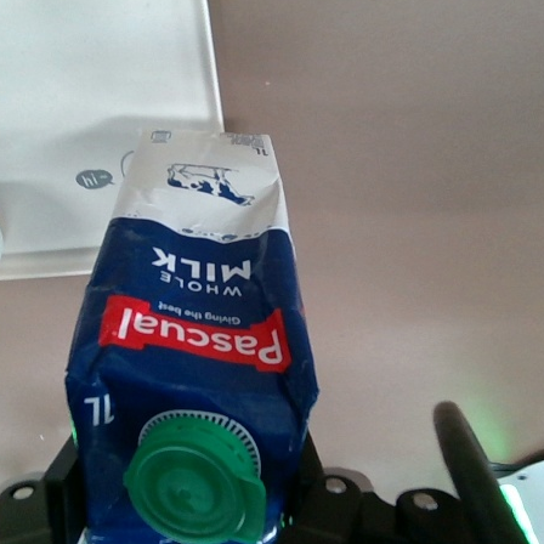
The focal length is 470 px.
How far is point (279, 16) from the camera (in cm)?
27.9
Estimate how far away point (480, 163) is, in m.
0.328
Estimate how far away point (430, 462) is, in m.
0.567
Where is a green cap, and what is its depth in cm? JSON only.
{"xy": [197, 489], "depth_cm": 10.6}
